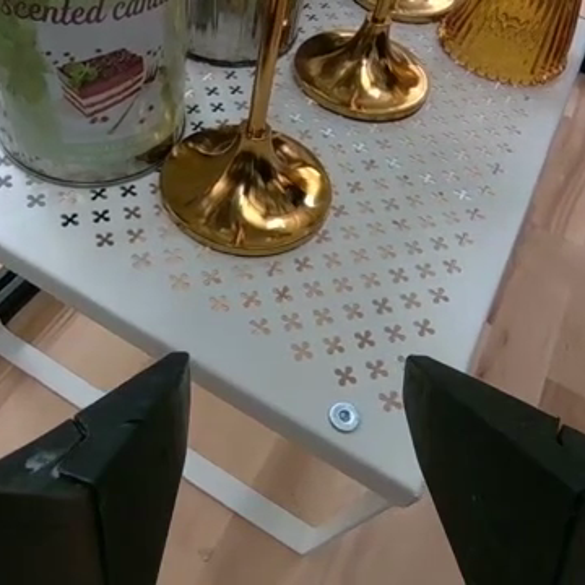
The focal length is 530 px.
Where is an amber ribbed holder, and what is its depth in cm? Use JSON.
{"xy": [504, 38], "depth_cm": 26.3}
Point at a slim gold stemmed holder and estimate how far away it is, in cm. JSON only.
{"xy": [359, 73], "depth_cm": 24.1}
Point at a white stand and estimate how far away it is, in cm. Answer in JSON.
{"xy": [294, 533], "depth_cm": 28.8}
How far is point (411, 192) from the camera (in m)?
0.22
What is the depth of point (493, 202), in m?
0.22
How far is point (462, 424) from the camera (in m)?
0.08
